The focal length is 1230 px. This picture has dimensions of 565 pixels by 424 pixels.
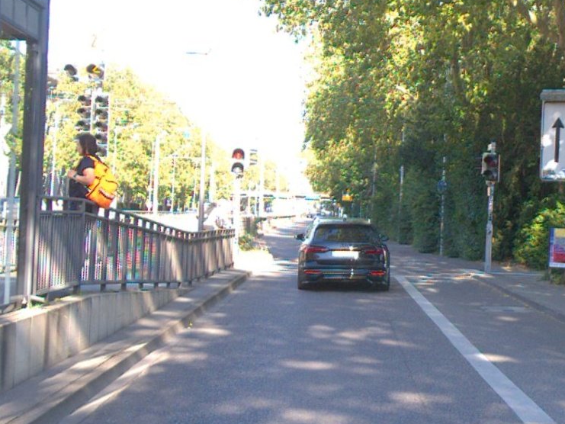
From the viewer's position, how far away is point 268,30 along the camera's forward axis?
30820 mm

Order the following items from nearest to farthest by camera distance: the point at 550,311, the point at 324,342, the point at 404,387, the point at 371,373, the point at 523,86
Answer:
1. the point at 404,387
2. the point at 371,373
3. the point at 324,342
4. the point at 550,311
5. the point at 523,86

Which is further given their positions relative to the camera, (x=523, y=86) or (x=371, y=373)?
(x=523, y=86)

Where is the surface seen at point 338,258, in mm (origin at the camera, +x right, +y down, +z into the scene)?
(1081, 863, 23824)

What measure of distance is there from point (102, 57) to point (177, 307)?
1240 centimetres

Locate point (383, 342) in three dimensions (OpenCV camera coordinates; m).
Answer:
(1.29, 1.59, 15.63)

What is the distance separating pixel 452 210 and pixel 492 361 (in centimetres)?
3802

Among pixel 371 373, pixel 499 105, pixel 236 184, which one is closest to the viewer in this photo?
pixel 371 373

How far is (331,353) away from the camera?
47.3ft

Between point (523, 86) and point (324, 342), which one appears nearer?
point (324, 342)

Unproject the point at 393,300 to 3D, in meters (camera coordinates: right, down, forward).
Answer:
(2.11, 1.62, 23.32)

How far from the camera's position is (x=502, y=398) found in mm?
10837

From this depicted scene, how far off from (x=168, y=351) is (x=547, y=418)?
19.9ft

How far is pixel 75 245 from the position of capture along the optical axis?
497 inches

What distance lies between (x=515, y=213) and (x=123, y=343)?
2917cm

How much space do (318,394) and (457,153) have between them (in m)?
34.9

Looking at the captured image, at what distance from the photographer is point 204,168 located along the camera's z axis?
26396mm

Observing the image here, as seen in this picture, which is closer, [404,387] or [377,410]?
[377,410]

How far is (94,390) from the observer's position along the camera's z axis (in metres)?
10.6

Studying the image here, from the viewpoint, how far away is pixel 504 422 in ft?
31.7

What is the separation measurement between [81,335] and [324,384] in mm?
2523

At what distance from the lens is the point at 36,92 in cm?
1092

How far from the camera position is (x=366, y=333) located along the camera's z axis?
55.3 ft
